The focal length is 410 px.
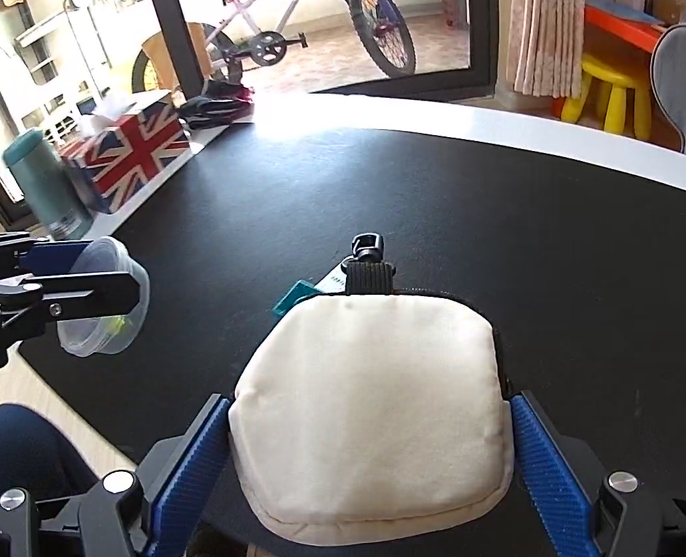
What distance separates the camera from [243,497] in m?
0.221

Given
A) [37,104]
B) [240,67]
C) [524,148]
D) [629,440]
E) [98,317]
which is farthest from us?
[37,104]

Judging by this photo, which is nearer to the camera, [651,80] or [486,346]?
[486,346]

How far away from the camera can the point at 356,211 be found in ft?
1.251

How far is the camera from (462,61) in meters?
1.738

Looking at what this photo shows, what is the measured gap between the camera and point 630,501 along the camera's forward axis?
56mm

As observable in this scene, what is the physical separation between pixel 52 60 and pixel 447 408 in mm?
3327

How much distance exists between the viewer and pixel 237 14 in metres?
1.370

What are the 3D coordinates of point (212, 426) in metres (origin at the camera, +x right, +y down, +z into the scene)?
(-0.034, 0.038, 0.098)

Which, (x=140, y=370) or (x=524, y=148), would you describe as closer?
(x=140, y=370)

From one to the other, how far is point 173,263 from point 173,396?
15.0 centimetres

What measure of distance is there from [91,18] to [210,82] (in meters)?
2.723

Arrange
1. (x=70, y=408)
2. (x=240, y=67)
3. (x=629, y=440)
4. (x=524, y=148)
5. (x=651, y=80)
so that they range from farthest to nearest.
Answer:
1. (x=240, y=67)
2. (x=651, y=80)
3. (x=524, y=148)
4. (x=70, y=408)
5. (x=629, y=440)

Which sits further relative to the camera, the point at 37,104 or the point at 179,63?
the point at 37,104

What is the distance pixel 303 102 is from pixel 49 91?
2.677 m

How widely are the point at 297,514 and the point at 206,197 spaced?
0.419 m

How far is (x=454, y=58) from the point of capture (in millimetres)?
1774

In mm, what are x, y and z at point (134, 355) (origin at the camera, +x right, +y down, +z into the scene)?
(-177, 63, 312)

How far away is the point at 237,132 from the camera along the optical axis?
55.9 centimetres

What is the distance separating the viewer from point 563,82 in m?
1.104

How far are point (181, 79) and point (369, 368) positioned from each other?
4.758ft

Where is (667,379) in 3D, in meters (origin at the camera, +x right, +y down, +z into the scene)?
(0.223, 0.068, 0.211)

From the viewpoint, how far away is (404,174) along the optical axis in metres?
0.411
